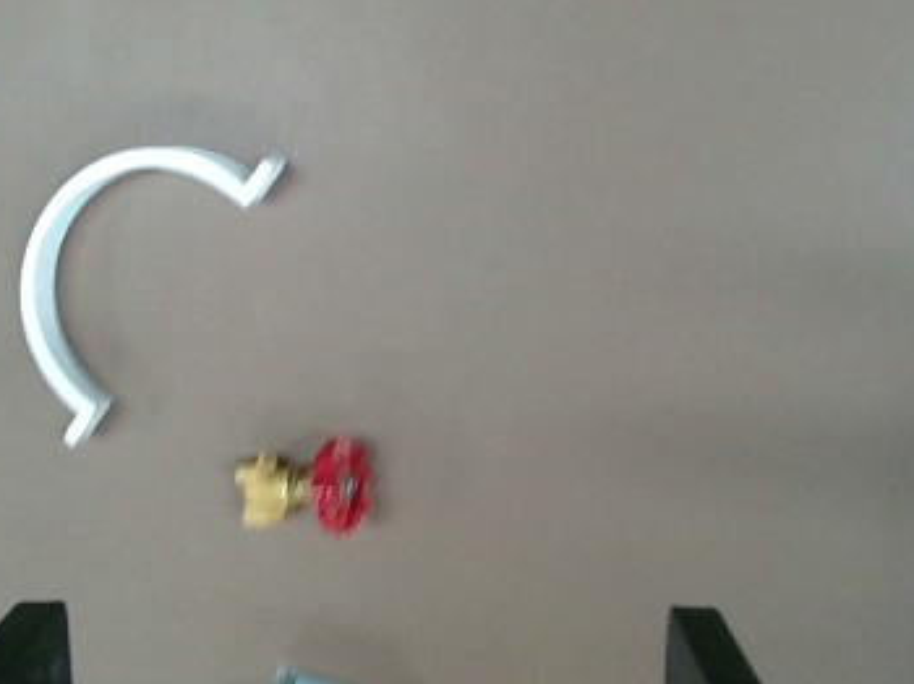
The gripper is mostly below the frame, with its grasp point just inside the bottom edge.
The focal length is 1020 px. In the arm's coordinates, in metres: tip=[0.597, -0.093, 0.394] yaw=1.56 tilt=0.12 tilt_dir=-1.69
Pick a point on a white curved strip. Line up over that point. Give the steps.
White curved strip: pixel (223, 176)
Where the gripper would land: (498, 337)
Offset right in the image ≈ -0.146 m
Offset up in the image ≈ 0.091 m
Image right, in the arm's axes = (cos(yaw), sin(yaw)) = (cos(1.56), sin(1.56)) = (0.011, 1.000)
Image up, in the arm's axes = (-sin(yaw), cos(yaw)) = (-1.000, 0.011)
Move = offset right × image right + offset up × image up = -0.146 × (0.011, 1.000) + 0.091 × (-1.000, 0.011) = (-0.093, -0.145) m
New position = tip + move = (0.597, -0.093) + (-0.093, -0.145) = (0.504, -0.238) m
Distance to move = √((-0.093)² + (-0.145)²) = 0.172 m
Lined up before the move (within 0.02 m)? 0.172 ≥ 0.02, so no
